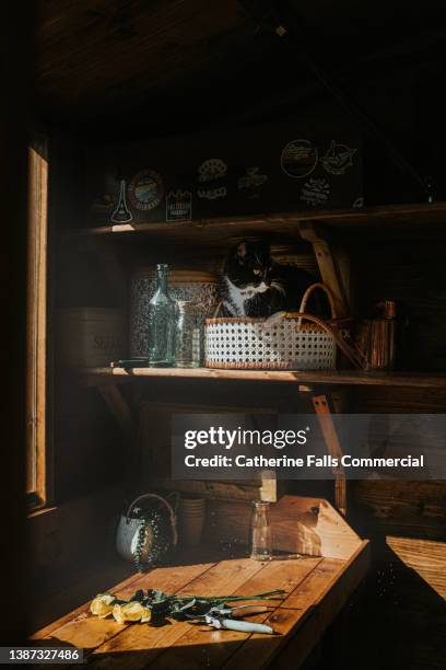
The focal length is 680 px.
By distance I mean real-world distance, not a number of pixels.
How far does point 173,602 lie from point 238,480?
0.55 meters

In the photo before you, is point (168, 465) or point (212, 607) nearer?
point (212, 607)

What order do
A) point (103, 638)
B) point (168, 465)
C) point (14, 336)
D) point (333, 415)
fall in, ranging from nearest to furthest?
point (14, 336) < point (103, 638) < point (333, 415) < point (168, 465)

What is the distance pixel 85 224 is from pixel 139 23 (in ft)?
2.26

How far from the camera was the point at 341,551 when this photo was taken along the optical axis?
2.03 metres

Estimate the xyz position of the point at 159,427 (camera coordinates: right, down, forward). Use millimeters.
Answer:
(-217, 313, 2305)

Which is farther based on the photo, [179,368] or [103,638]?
[179,368]

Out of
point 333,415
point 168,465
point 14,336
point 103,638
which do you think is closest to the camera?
point 14,336

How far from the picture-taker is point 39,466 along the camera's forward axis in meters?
2.08

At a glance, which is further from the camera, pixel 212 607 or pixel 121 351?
pixel 121 351

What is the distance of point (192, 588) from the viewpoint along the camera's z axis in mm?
1839

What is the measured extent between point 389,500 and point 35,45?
1.84 m

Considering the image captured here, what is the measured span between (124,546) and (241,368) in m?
0.69

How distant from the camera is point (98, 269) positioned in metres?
2.29

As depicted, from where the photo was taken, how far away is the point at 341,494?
207 cm

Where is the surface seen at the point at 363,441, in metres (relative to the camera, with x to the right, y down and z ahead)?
(0.43, 0.32, 2.07)

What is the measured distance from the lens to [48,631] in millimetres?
1604

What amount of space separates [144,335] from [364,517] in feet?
2.92

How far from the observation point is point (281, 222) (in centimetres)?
181

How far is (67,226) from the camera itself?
86.3 inches

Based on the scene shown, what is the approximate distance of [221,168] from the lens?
198cm

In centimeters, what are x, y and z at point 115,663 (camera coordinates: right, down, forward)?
(-23, 69, 143)

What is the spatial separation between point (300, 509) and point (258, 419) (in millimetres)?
310
